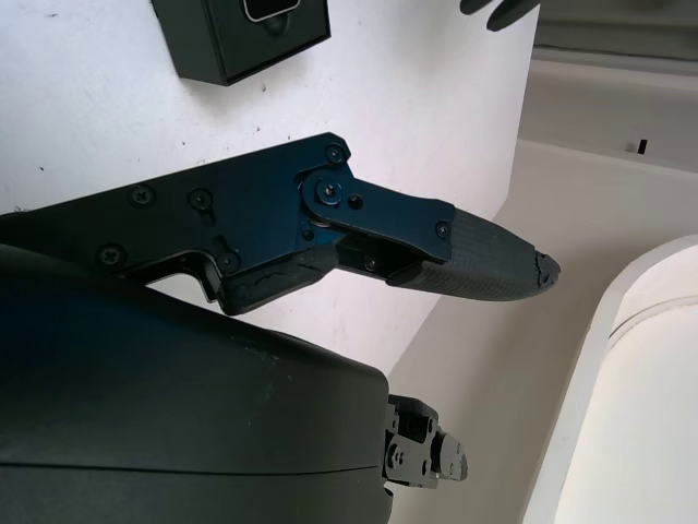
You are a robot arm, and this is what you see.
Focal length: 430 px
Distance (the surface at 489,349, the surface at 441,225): 74.4 centimetres
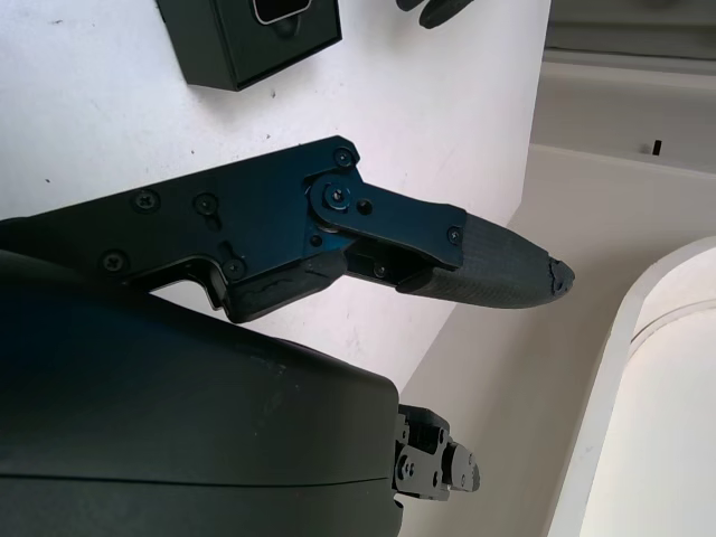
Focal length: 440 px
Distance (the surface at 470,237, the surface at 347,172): 3.2 centimetres
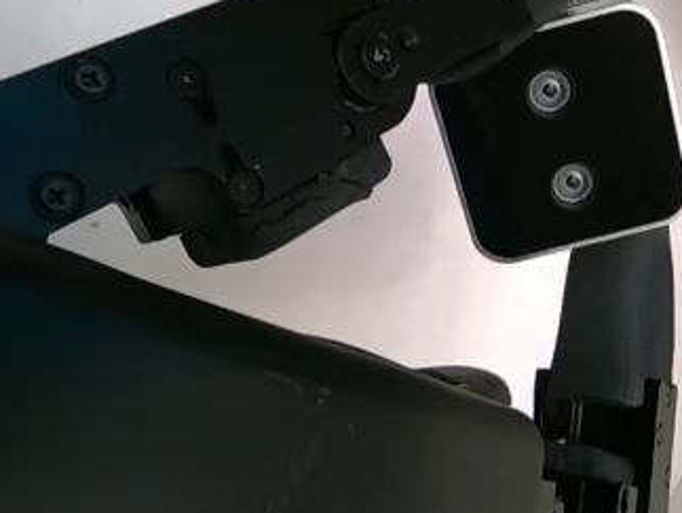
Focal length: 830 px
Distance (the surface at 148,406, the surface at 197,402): 0.4 centimetres
